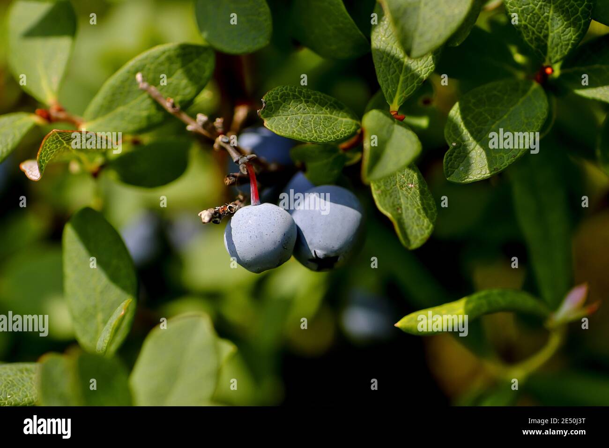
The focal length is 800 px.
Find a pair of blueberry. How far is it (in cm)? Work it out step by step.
Pixel: (297, 231)
Edge pixels: (224, 243), (363, 219)
Apparent span = √((363 − 224)² + (243 − 219)²) = 141 px
Actual span ≈ 1.6 cm
Depth = focal length × actual span ÷ apparent span = 800 × 1.6 ÷ 141 = 9.1 cm
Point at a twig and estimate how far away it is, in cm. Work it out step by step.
Pixel: (173, 108)
Edge pixels: (135, 77), (213, 139)
Apparent span = √((213 − 135)² + (139 − 77)²) = 100 px
Actual span ≈ 1.2 cm
Depth = focal length × actual span ÷ apparent span = 800 × 1.2 ÷ 100 = 9.6 cm
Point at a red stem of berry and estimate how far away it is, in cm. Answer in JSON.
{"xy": [253, 184], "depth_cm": 8.9}
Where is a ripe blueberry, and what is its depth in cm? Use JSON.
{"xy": [328, 227], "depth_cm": 9.0}
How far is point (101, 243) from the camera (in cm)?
10.2
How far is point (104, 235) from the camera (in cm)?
10.2
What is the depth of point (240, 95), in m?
0.121
